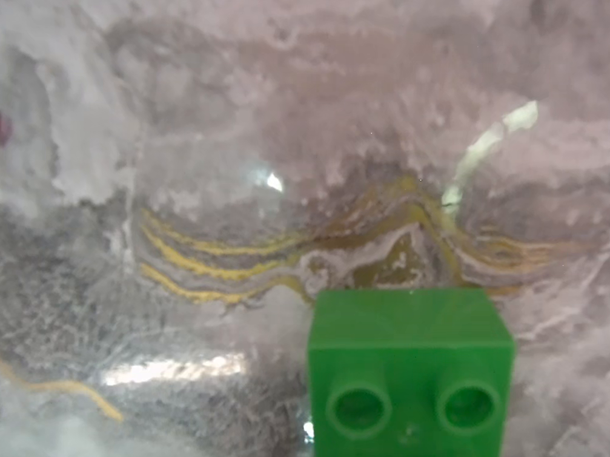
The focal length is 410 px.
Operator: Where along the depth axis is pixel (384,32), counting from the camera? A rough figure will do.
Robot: 65 millimeters
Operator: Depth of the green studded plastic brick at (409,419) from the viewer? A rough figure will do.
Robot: 61 millimeters
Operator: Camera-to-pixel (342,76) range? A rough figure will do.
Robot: 68 millimeters
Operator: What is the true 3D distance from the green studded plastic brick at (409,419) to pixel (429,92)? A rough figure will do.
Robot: 49 millimeters
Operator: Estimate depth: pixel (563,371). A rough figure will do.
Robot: 76 millimeters
